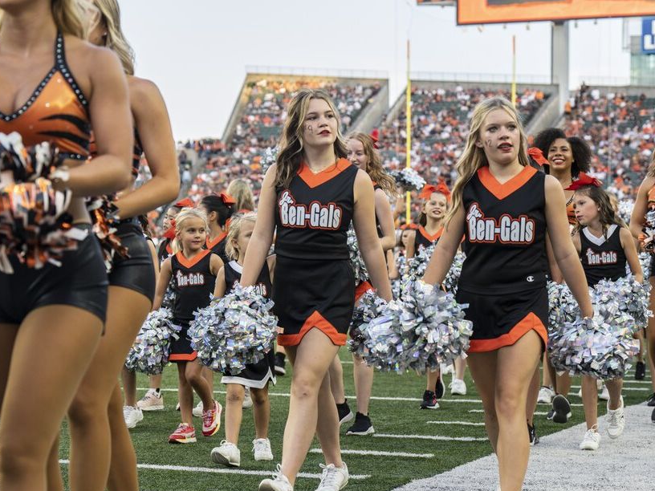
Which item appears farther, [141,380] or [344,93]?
[344,93]

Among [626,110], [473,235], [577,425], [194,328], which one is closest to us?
[473,235]

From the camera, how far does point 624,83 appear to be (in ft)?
142

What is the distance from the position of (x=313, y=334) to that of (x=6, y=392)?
7.71 feet

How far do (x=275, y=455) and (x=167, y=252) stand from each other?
3.35 m

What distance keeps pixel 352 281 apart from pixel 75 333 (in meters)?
2.55

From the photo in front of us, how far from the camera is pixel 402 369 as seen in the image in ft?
15.2

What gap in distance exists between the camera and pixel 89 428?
3.20 m

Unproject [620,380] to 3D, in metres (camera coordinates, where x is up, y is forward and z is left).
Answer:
(-0.80, 6.75, -1.72)

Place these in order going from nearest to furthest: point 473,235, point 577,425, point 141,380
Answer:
point 473,235
point 577,425
point 141,380

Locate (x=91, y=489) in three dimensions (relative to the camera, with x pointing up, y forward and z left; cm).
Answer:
(-69, 324, 66)

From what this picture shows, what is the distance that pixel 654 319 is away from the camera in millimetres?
7302

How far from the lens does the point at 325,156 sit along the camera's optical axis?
513 cm

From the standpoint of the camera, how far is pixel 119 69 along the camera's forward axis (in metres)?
2.80

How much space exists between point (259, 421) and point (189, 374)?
37.1 inches

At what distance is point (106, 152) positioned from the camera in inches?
108

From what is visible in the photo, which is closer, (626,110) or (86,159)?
(86,159)

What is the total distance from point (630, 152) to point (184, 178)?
13.6 m

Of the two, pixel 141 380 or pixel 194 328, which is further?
pixel 141 380

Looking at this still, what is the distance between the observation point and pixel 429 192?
375 inches

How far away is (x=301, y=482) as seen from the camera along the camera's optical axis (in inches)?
215

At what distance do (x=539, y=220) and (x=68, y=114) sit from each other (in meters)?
2.46

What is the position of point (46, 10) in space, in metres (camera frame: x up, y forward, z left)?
(0.57, 2.83, 0.69)
